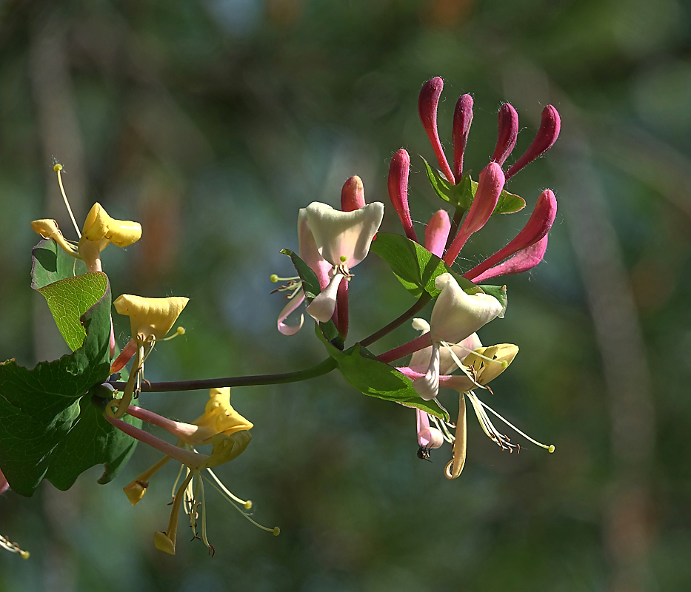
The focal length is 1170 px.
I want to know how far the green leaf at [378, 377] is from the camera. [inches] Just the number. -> 9.4
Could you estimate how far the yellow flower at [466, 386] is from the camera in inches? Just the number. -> 10.3
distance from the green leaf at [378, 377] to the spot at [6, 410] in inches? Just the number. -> 3.0
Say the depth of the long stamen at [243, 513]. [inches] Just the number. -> 10.7
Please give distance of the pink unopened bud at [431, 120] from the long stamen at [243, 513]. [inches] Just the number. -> 4.0
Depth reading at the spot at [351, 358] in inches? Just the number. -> 9.2
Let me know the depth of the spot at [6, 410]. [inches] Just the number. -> 9.5
